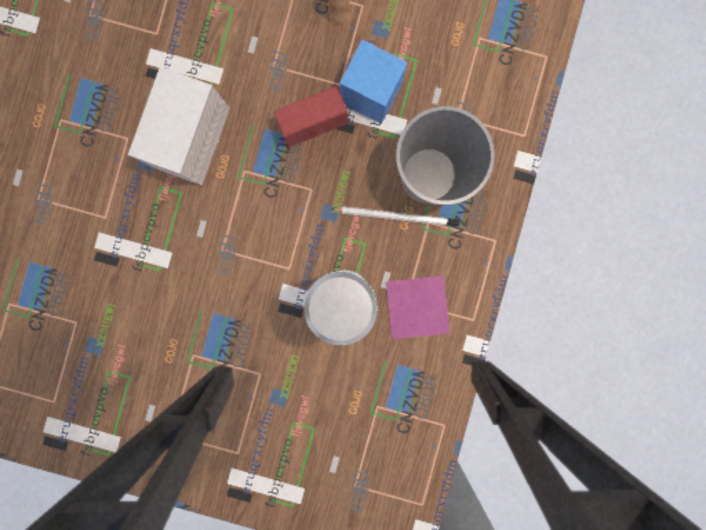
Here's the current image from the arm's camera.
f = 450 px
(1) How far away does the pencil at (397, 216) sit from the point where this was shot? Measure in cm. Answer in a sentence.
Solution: It's about 44.9 cm away.
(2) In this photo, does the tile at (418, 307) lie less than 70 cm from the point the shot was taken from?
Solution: Yes.
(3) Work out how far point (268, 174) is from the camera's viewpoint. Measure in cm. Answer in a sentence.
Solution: That's 45.6 cm.
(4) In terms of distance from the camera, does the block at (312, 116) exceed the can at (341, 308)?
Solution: Yes.
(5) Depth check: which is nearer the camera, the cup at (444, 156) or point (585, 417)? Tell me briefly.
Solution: Going with the cup at (444, 156).
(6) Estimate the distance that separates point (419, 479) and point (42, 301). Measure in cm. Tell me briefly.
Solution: Looks like 42.1 cm.
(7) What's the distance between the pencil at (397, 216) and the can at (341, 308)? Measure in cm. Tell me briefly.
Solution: Roughly 15.9 cm.
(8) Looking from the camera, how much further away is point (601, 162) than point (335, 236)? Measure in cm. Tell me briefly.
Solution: Around 78.3 cm, I think.
